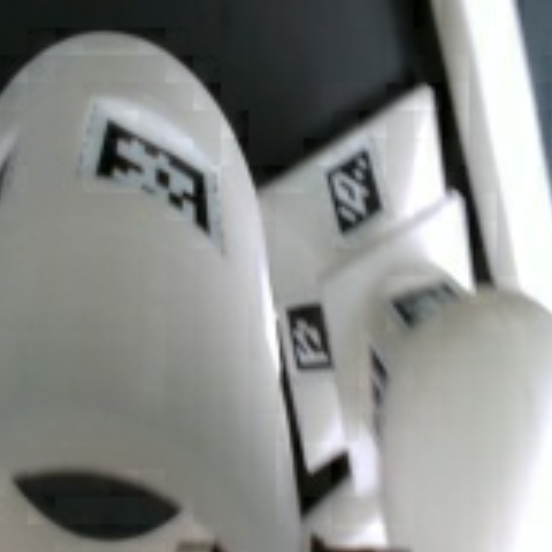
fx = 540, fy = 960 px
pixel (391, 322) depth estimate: 18.7 cm
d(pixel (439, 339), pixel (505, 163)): 11.3 cm
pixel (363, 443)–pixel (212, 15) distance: 12.5 cm
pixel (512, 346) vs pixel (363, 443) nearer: Pixel (512, 346)
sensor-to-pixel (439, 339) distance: 15.2 cm
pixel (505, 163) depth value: 24.4 cm
